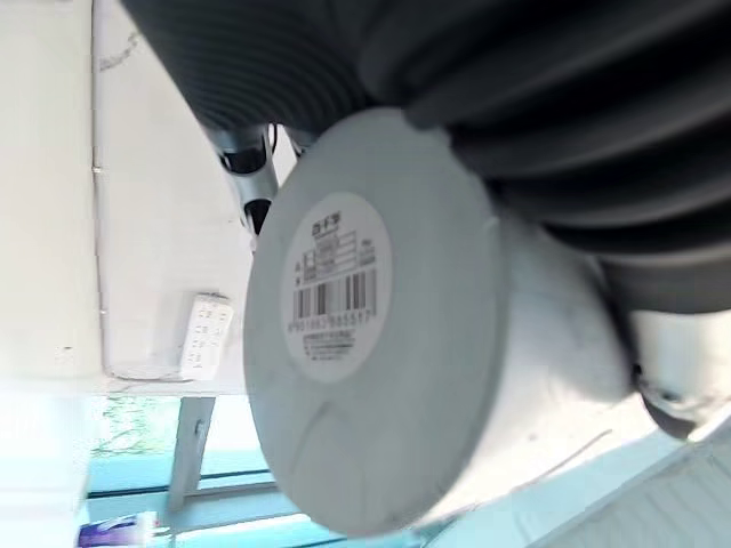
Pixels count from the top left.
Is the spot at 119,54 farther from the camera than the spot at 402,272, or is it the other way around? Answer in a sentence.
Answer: Out of the spot at 119,54 and the spot at 402,272, the one further from the camera is the spot at 119,54.
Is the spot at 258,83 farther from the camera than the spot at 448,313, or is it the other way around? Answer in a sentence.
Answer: Out of the spot at 258,83 and the spot at 448,313, the one further from the camera is the spot at 258,83.
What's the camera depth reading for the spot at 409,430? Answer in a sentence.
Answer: The estimated depth of the spot at 409,430 from the camera is 0.063 metres.
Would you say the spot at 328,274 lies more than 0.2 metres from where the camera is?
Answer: no
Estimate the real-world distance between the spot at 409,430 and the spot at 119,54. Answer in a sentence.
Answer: The distance separating the spot at 409,430 and the spot at 119,54 is roughly 0.555 metres.
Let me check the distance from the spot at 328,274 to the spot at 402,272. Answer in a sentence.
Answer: The direct distance between the spot at 328,274 and the spot at 402,272 works out to 0.022 metres.
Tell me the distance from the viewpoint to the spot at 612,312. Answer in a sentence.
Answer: From the lens, the spot at 612,312 is about 0.068 metres away.
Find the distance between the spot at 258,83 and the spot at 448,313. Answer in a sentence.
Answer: Measured in 3D, the distance from the spot at 258,83 to the spot at 448,313 is 0.070 metres.
